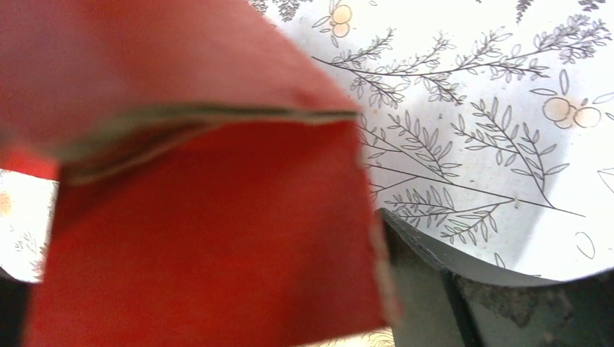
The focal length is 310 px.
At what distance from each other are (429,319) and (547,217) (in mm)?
82

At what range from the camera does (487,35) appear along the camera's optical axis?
0.13 meters

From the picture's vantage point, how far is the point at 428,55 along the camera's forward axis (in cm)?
14.2

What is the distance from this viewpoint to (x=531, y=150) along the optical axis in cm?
12.7

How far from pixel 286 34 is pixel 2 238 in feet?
1.11

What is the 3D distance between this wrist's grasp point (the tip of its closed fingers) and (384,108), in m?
0.06

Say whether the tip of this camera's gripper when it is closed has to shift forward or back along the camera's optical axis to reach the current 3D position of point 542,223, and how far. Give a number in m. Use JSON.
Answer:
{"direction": "back", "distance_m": 0.023}

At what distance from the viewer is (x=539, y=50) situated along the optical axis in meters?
0.12

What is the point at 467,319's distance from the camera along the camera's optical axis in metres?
0.06

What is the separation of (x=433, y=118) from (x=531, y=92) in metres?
0.04

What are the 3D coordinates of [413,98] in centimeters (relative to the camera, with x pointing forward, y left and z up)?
(14.5, -4.8, 3.7)

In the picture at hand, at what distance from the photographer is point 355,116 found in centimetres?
15.4

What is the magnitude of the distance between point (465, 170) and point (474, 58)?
0.05 metres

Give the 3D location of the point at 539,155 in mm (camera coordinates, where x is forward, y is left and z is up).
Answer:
(126, -93, 9)

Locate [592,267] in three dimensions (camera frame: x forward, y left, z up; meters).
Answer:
(0.120, -0.110, -0.035)

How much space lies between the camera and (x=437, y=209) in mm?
142

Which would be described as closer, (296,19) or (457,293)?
(457,293)

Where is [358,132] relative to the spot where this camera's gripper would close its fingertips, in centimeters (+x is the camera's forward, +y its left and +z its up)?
(0.1, -2.4, 4.0)

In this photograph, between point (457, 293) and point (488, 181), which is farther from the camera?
point (488, 181)

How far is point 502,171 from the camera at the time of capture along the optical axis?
0.13 meters

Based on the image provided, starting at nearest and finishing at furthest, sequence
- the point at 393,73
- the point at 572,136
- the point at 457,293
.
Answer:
the point at 457,293 → the point at 572,136 → the point at 393,73

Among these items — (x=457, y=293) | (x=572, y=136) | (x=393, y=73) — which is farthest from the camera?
(x=393, y=73)

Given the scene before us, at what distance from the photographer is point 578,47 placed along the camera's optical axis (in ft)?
0.40

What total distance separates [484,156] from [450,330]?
0.297 feet

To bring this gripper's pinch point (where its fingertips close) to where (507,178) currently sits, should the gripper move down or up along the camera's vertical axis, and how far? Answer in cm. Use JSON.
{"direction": "up", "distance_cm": 1.8}

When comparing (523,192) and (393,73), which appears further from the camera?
(393,73)

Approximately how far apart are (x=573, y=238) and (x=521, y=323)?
101 millimetres
